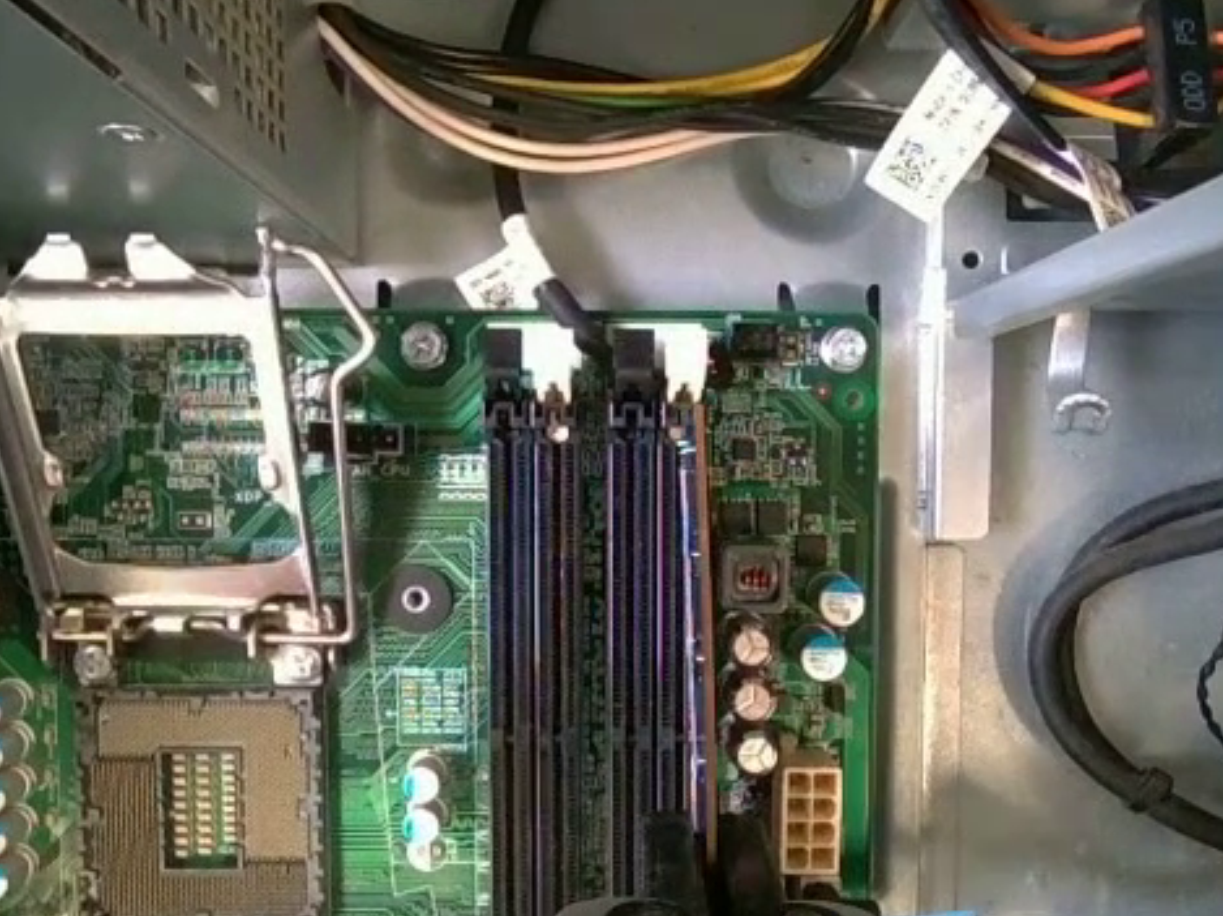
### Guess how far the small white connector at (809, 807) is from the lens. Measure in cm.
17.2 cm

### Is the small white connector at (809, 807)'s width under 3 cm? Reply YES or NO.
YES

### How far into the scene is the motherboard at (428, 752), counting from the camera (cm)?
18.0 cm

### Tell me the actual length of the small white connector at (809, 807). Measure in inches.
0.8 in

